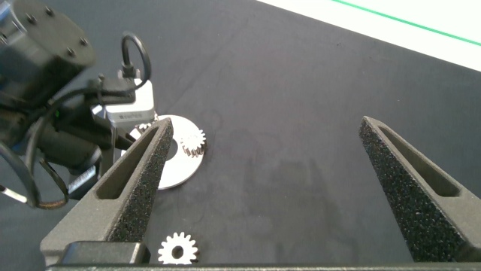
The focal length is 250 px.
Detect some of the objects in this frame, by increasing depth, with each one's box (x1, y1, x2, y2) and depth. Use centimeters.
- white gear: [158, 232, 198, 264], 33.9 cm
- white gear: [180, 129, 206, 157], 40.0 cm
- white round disc: [130, 115, 204, 190], 40.3 cm

